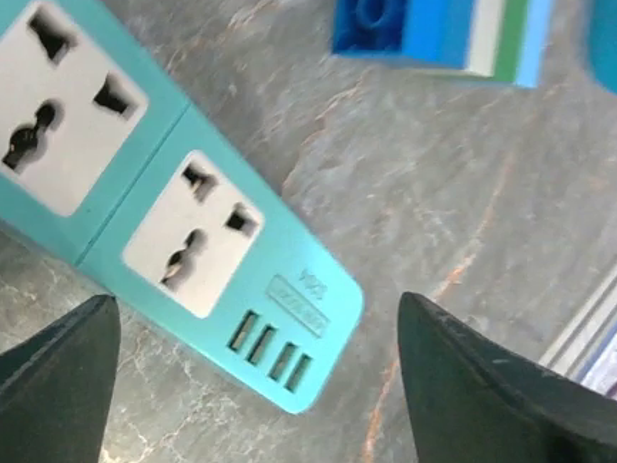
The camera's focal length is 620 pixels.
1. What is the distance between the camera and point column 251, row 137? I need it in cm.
~20.4 centimetres.
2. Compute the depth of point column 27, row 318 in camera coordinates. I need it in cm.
~16.1 centimetres.
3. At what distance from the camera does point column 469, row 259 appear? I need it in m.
~0.327 metres.
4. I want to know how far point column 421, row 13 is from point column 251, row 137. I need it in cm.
~6.8 centimetres.
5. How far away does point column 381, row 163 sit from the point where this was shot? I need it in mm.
~257 millimetres.
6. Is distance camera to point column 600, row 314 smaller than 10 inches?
No.
